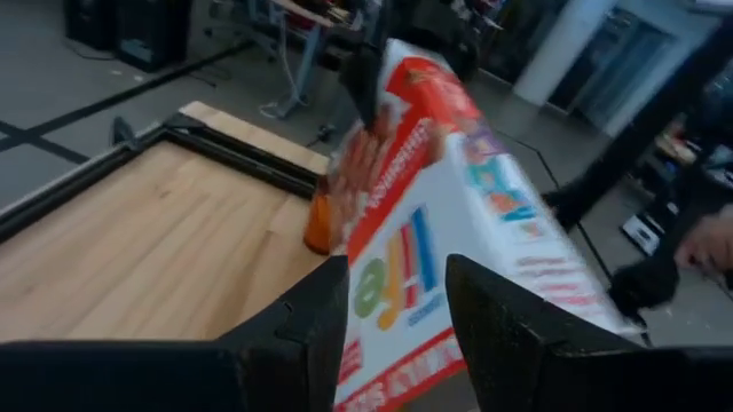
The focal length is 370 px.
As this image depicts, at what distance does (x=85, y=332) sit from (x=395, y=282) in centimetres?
34.4

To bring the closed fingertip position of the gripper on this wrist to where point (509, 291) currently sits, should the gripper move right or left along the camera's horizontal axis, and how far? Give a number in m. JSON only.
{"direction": "right", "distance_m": 0.020}

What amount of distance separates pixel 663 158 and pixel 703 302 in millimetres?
1926

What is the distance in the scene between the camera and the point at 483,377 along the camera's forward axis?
81 millimetres

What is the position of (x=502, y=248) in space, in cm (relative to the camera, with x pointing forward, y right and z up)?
(20.1, 7.2, -2.1)

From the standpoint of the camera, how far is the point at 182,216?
1.829 feet

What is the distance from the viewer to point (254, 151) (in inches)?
29.21

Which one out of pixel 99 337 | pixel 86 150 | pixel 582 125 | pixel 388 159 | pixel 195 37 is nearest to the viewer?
pixel 388 159

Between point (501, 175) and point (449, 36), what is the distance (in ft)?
0.663

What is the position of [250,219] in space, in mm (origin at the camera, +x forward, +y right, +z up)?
(611, -196, -15)

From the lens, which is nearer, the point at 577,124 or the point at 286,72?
the point at 286,72

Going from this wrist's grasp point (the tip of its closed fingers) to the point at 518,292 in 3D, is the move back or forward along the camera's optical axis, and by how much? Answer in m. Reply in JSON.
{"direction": "back", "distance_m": 0.030}

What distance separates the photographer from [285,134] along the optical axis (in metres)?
2.736

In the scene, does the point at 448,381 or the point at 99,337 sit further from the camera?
the point at 99,337

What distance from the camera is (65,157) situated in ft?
5.692

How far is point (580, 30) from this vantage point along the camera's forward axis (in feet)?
16.650

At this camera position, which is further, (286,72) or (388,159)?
(286,72)

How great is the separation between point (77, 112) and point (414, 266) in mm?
2476

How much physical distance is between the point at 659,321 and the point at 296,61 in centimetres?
389.0

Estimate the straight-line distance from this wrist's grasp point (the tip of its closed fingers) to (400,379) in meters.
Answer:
0.147

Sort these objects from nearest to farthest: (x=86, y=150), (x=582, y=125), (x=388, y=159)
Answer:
(x=388, y=159)
(x=86, y=150)
(x=582, y=125)

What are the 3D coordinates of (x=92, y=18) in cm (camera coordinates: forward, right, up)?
(253.6, -191.4, 132.1)

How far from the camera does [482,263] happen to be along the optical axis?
202 millimetres

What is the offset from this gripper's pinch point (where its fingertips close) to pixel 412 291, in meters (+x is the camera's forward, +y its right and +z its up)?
(0.137, 0.019, -0.035)

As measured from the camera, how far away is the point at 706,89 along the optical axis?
51.0 cm

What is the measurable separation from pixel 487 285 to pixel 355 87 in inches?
14.34

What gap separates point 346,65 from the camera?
40.8cm
